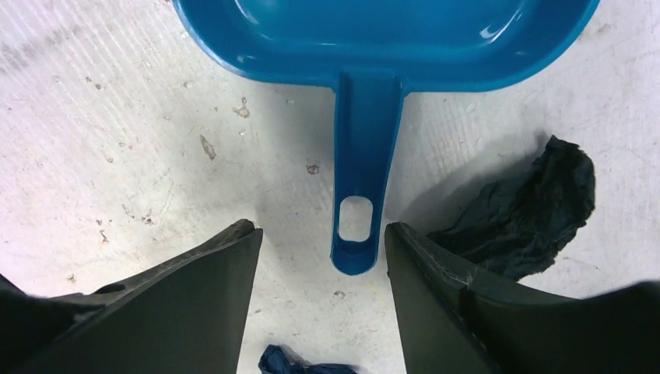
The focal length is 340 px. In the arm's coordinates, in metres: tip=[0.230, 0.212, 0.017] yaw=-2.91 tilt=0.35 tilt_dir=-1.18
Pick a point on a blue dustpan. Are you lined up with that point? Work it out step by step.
Blue dustpan: at (362, 156)
Going straight down, the gripper lands at: (322, 215)
Gap right in the picture ~ 0.016 m
Gap up in the picture ~ 0.037 m
Picture right, in the arm's axes = (cos(yaw), sin(yaw)) = (cos(-2.91), sin(-2.91)) = (-0.973, -0.230)
Picture up, in the arm's axes = (-sin(yaw), cos(yaw)) = (0.230, -0.973)
Move = gap right * picture right + gap up * picture up = 0.016 * (-0.973, -0.230) + 0.037 * (0.230, -0.973) = (-0.007, -0.040) m
Goal = tip + move = (0.230, 0.212) + (-0.007, -0.040) = (0.223, 0.172) m
Length of the move = sqrt((-0.007)**2 + (-0.040)**2) = 0.041 m
Lined up (within 0.02 m)? 0.041 >= 0.02, so no
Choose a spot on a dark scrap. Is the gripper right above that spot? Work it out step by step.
Dark scrap: at (529, 214)
Going straight down, the gripper lands at: (322, 215)
Gap right in the picture ~ 0.085 m
Gap up in the picture ~ 0.013 m
Picture right, in the arm's axes = (cos(yaw), sin(yaw)) = (cos(-2.91), sin(-2.91)) = (-0.973, -0.230)
Picture up, in the arm's axes = (-sin(yaw), cos(yaw)) = (0.230, -0.973)
Move = gap right * picture right + gap up * picture up = 0.085 * (-0.973, -0.230) + 0.013 * (0.230, -0.973) = (-0.080, -0.032) m
Goal = tip + move = (0.230, 0.212) + (-0.080, -0.032) = (0.150, 0.180) m
Length of the move = sqrt((-0.080)**2 + (-0.032)**2) = 0.086 m
Lined up (within 0.02 m)? 0.086 >= 0.02, so no
